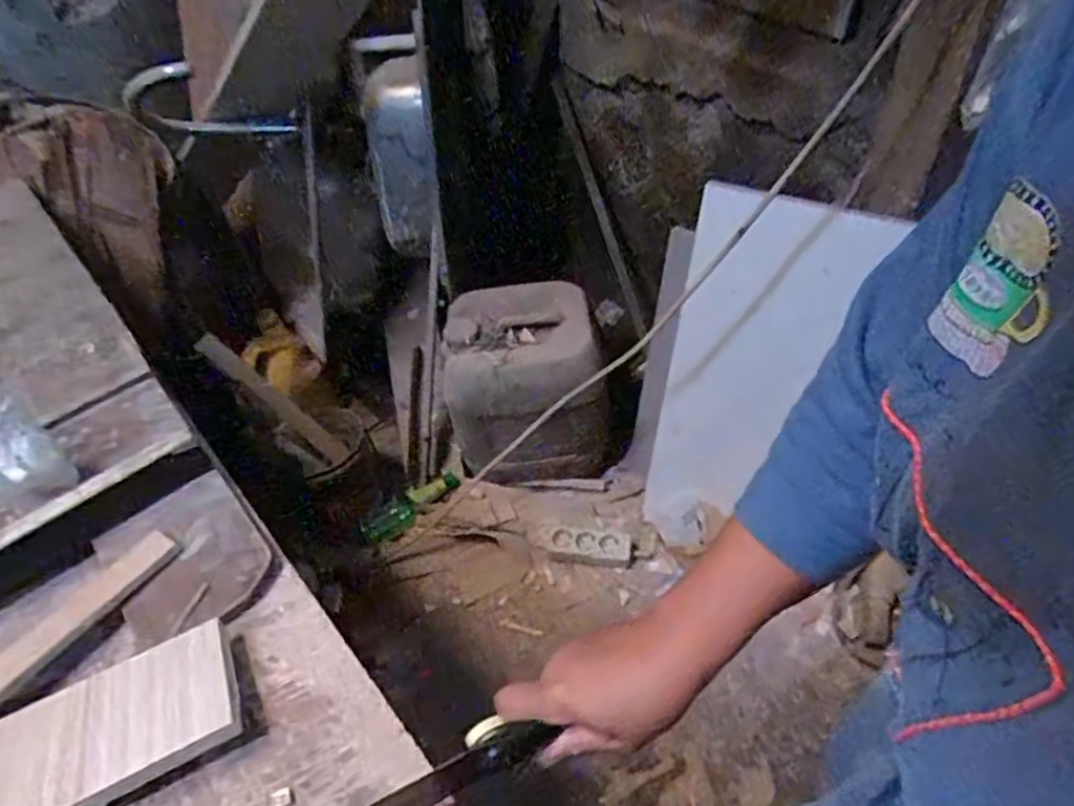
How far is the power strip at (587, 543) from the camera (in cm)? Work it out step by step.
Endpoints: (530, 540), (633, 550)
Real size: about 20.0 cm
Apparent size = sqrt((633 - 530)^2 + (550 - 540)^2) = 103 px
Focal length: about 690 px
Depth = focal length * real size / apparent size = 690 * 20.0 / 103 = 134.0 cm
